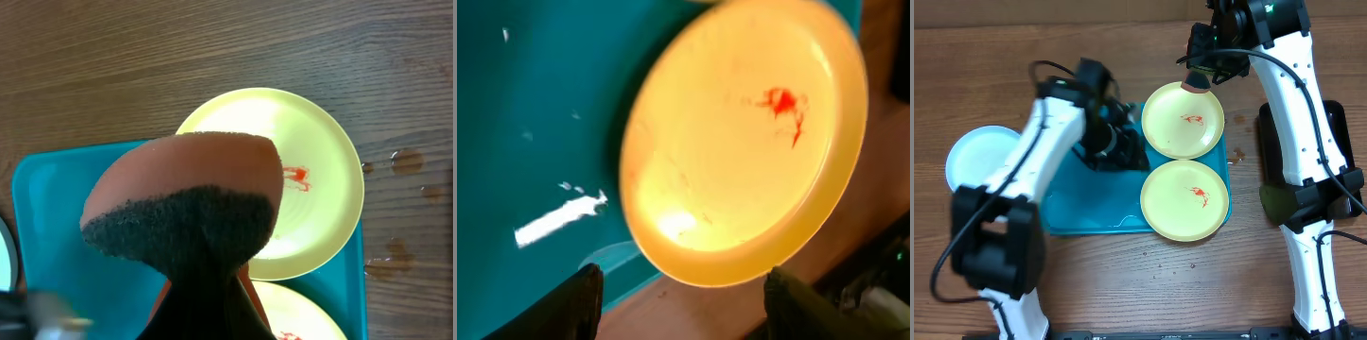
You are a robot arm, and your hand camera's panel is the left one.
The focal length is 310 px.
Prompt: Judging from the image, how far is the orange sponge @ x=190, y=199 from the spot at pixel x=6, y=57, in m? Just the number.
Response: 0.45

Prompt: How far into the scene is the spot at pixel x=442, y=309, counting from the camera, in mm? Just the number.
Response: 293

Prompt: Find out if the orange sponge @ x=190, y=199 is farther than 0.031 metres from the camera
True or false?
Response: true

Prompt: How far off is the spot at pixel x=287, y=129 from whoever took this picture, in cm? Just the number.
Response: 29

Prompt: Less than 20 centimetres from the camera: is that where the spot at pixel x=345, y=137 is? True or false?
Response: false

